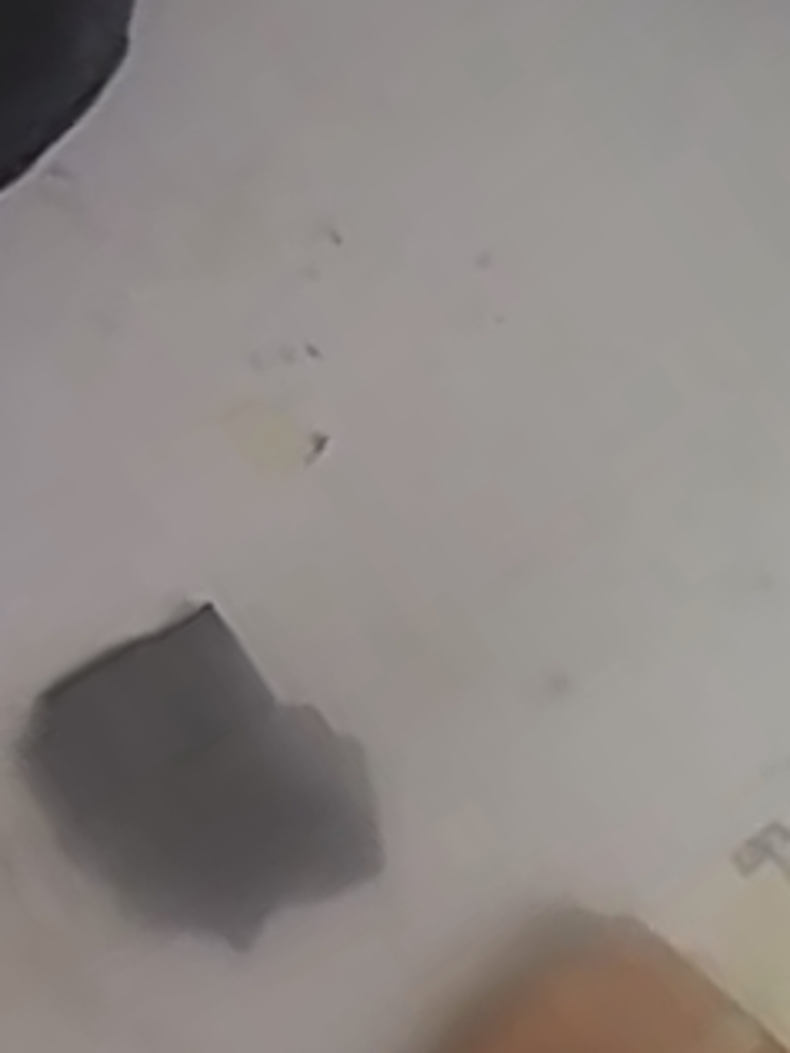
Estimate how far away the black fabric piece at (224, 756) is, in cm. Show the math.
Opposite edges: (93, 659), (249, 944)
Real size ≈ 7.6 cm
Size in the image = sqrt((249 - 93)^2 + (944 - 659)^2) = 325 px
Focal length ≈ 1930 px
Depth = focal length * real size / size in the image = 1930 * 7.6 / 325 = 45.1 cm
